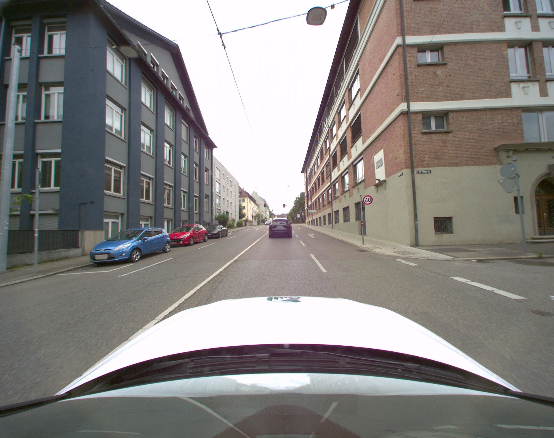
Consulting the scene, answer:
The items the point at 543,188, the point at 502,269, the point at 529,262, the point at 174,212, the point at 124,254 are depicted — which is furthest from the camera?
the point at 174,212

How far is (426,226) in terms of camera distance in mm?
10695

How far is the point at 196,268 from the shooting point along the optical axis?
690 cm

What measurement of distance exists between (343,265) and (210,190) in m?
26.8

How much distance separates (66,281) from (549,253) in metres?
16.6

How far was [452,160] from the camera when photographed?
1088 cm

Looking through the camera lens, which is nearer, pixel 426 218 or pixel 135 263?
pixel 135 263

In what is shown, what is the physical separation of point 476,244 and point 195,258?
13.7m

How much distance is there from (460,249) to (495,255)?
129 centimetres

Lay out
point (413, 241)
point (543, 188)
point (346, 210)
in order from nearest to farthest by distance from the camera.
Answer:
point (413, 241) → point (543, 188) → point (346, 210)

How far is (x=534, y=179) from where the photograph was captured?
10687mm

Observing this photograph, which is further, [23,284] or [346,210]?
[346,210]

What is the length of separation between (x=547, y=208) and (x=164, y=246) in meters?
23.3

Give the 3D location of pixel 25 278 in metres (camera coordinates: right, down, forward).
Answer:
(-8.35, 1.95, 6.78)

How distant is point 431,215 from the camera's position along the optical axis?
35.1ft

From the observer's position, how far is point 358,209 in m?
18.5

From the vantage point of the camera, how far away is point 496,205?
1067cm

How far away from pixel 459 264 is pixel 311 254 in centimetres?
503

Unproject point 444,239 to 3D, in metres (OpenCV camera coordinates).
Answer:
(8.40, 1.10, 10.61)

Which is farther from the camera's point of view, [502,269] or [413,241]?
[413,241]

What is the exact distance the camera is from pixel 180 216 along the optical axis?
2063cm

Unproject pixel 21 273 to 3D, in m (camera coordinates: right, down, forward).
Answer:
(-9.08, 1.92, 7.24)

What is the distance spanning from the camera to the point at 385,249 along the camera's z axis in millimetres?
10204
